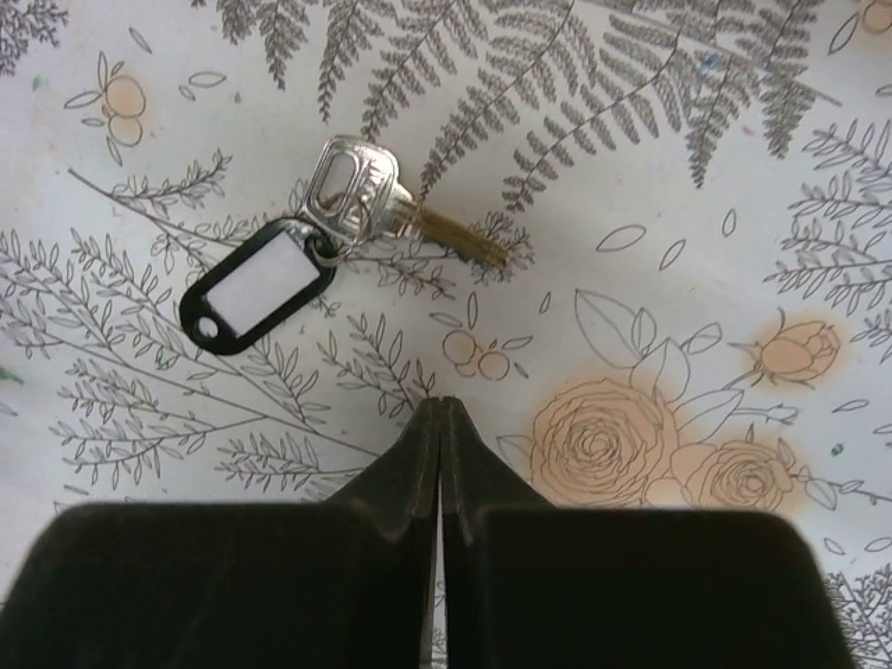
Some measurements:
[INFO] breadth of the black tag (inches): 0.9
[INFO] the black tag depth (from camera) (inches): 5.7
